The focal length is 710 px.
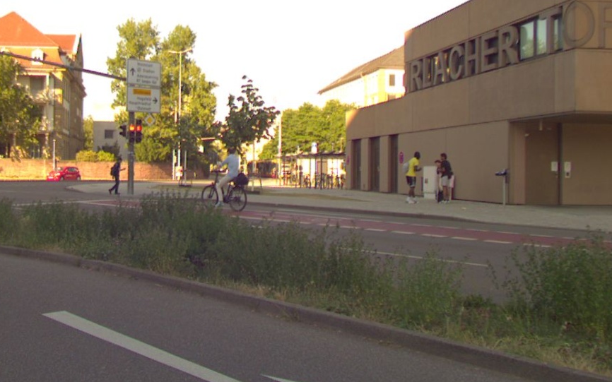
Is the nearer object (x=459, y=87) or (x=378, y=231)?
(x=378, y=231)

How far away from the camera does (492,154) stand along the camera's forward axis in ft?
87.5

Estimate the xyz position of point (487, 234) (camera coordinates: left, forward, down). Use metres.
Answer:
(-3.90, 16.71, 0.92)

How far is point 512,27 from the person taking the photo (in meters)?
25.5

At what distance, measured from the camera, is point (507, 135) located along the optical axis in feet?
84.4

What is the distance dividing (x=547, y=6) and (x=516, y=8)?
1.82 metres

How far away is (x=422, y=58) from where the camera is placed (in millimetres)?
32238

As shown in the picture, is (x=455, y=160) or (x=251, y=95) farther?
(x=251, y=95)

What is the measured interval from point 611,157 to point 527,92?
4.14 metres

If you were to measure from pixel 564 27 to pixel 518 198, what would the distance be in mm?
5696

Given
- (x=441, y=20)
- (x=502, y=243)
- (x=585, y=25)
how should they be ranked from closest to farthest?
(x=502, y=243)
(x=585, y=25)
(x=441, y=20)

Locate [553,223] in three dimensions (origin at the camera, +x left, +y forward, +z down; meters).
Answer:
(-6.49, 20.71, 0.80)

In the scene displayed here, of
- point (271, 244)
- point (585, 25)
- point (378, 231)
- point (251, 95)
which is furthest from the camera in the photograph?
point (251, 95)

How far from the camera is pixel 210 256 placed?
29.6ft

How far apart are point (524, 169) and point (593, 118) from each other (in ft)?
10.9

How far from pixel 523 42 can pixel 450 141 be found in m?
5.70

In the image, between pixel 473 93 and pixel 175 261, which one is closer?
pixel 175 261

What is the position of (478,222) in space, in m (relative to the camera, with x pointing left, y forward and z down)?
(-4.58, 20.78, 0.80)

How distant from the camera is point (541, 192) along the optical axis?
2594 cm

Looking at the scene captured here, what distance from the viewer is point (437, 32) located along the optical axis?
1218 inches

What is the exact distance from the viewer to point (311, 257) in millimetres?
7596

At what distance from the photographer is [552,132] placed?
85.3 feet

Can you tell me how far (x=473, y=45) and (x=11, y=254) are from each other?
22.0m
